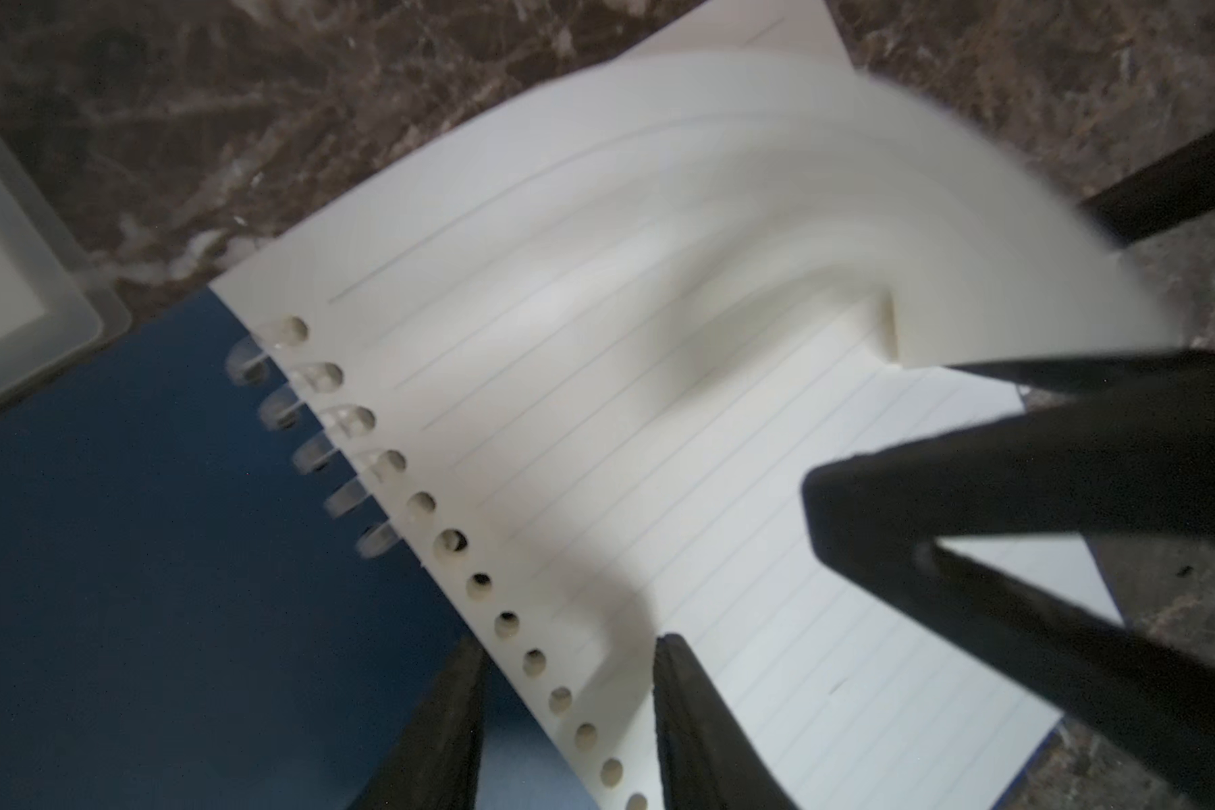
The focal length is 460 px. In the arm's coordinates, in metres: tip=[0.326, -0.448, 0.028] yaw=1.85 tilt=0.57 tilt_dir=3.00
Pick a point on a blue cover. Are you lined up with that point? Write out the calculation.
Blue cover: pixel (175, 651)
Where the gripper would land: (566, 656)
Gap right in the image: about -0.073 m
Gap up in the image: about 0.006 m
Image right, in the arm's axes = (cos(yaw), sin(yaw)) = (cos(1.85), sin(1.85)) = (-0.276, 0.961)
Image up, in the arm's axes = (-sin(yaw), cos(yaw)) = (-0.961, -0.276)
Move = gap right * image right + gap up * image up = -0.073 * (-0.276, 0.961) + 0.006 * (-0.961, -0.276) = (0.014, -0.072) m
Target = tip + move = (0.326, -0.448) + (0.014, -0.072) = (0.340, -0.520) m
Distance to move = sqrt(0.014^2 + (-0.072)^2) = 0.073 m
Lined up (within 0.02 m)? 0.073 >= 0.02, so no
